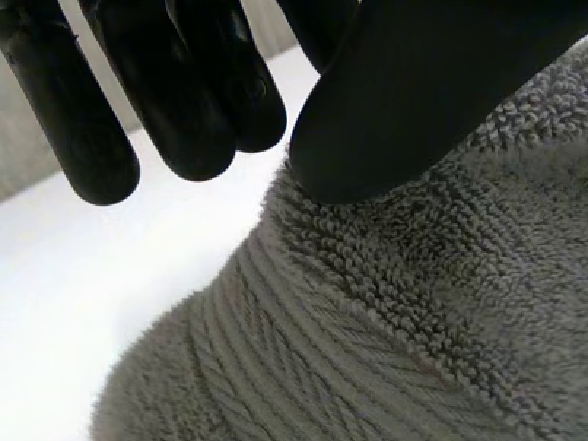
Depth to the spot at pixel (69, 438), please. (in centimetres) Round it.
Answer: 28cm
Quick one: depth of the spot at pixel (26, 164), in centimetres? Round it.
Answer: 59cm
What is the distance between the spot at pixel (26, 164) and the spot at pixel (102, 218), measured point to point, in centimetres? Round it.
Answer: 19cm
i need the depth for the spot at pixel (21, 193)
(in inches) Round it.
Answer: 23in
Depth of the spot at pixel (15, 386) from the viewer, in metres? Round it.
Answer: 0.33m
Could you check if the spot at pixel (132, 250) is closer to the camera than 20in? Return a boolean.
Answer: true
